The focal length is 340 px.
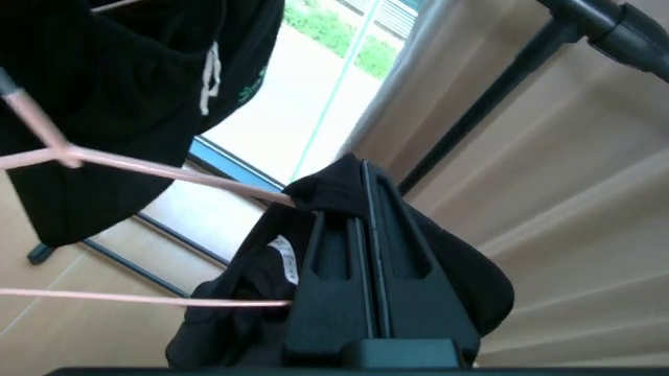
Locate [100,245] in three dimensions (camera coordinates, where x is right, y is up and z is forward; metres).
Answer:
(-0.783, -0.184, 1.107)

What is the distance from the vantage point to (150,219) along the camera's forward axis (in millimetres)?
1198

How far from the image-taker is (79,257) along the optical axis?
1.074 metres

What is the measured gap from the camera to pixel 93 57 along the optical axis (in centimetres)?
38.1

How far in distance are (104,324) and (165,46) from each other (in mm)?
956

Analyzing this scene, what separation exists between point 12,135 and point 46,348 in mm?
845

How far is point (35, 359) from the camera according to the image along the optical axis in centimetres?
91.5

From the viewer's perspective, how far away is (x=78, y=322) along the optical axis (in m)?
0.986

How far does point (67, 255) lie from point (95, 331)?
10.55 inches

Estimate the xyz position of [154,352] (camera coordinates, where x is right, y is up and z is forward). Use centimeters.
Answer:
(-55.3, -49.1, 101.2)

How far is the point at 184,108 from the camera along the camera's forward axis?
1.771 ft

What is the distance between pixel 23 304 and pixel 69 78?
3.101ft

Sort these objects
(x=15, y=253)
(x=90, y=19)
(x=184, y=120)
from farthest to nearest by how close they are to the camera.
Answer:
(x=15, y=253)
(x=184, y=120)
(x=90, y=19)

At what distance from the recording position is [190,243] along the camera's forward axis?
3.901 ft

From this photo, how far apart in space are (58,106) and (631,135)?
2.609 feet

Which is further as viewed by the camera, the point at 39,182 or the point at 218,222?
the point at 218,222

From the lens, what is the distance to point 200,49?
45.7 centimetres

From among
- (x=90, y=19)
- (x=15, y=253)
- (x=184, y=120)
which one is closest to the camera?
(x=90, y=19)

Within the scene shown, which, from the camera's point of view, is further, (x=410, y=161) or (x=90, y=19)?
(x=410, y=161)

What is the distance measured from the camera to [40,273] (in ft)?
3.331

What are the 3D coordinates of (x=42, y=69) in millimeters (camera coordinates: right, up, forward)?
(-335, 138, 376)

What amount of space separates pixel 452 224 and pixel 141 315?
0.970 meters

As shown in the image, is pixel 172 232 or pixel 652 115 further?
pixel 172 232
